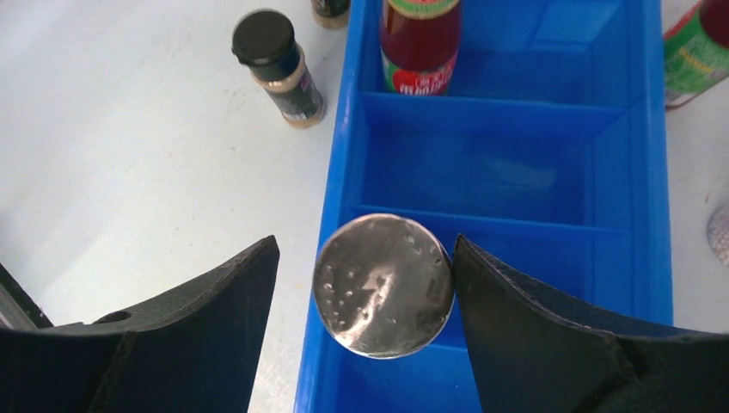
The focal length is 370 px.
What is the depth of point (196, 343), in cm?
7.7
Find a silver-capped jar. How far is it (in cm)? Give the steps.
Pixel: (384, 284)
Endpoints: (383, 213), (383, 359)
Apparent size = 359 − 213 = 146 px
Real size ≈ 5.1 cm
Depth = focal length × real size ÷ apparent size = 370 × 5.1 ÷ 146 = 12.9 cm
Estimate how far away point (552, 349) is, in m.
0.072
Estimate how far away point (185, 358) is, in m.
0.072
